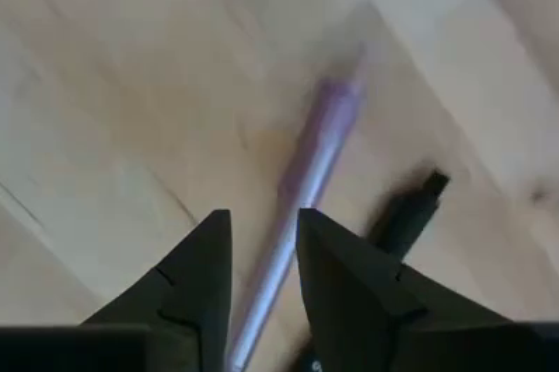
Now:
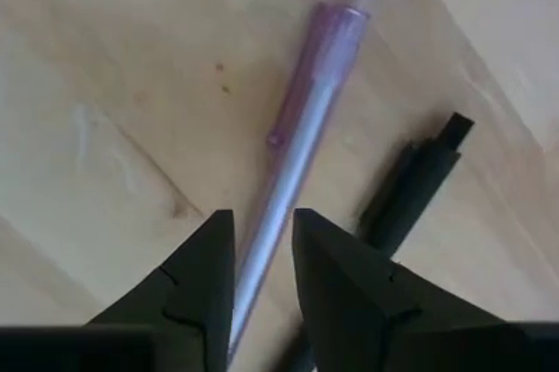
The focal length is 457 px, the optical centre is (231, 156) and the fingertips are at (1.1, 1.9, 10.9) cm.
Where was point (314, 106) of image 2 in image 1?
[319, 161]
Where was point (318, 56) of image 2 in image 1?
[323, 121]
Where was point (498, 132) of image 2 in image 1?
[471, 185]
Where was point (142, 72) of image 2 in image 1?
[176, 130]
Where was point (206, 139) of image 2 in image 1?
[227, 186]
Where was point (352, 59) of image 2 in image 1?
[351, 123]
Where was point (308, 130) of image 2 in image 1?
[314, 180]
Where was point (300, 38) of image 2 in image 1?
[309, 106]
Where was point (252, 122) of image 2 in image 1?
[267, 173]
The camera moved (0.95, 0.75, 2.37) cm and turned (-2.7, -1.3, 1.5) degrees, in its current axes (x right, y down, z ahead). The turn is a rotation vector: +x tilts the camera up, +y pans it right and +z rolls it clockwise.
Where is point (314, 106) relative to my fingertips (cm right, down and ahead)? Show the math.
Same point in image 1: (319, 161)
Lens distortion: small
Without the rotation = (319, 161) rotated by (2.7, 1.3, -1.5) degrees = (330, 137)
Shift in y = 137 − 106 = 31 px
Pixels from centre = 137 − 156 = -19 px
Depth = (focal length × move down − pixels from centre × move ahead) / shift = (457 × 0.75 − (-19) × 2.37) / 31 = (342.75 − (-45.03)) / 31 = 387.78 / 31 = 12.5 cm
Right of the camera = (x − centre x) × depth / focal length = (314 − 231) × 12.5 / 457 = 2.3 cm
Down from the camera = (y − centre y) × depth / focal length = (106 − 156) × 12.5 / 457 = -1.4 cm
From the fingertips = (right, down, depth) − fingertips = (2.3, -1.4, 12.5) − (1.1, 1.9, 10.9) = (1.2, -3.3, 1.6) cm
Between the fingers? no
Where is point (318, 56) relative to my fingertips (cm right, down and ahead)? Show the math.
Same point in image 1: (323, 121)
Lens distortion: small
Without the rotation = (323, 121) rotated by (2.7, 1.3, -1.5) degrees = (333, 96)
Shift in y = 96 − 56 = 40 px
Pixels from centre = 96 − 156 = -60 px
Depth = (focal length × move down − pixels from centre × move ahead) / shift = (457 × 0.75 − (-60) × 2.37) / 40 = (342.75 − (-142.2)) / 40 = 484.95 / 40 = 12.1 cm
Right of the camera = (x − centre x) × depth / focal length = (318 − 231) × 12.1 / 457 = 2.3 cm
Down from the camera = (y − centre y) × depth / focal length = (56 − 156) × 12.1 / 457 = -2.6 cm
From the fingertips = (right, down, depth) − fingertips = (2.3, -2.6, 12.1) − (1.1, 1.9, 10.9) = (1.2, -4.5, 1.2) cm
Between the fingers? no
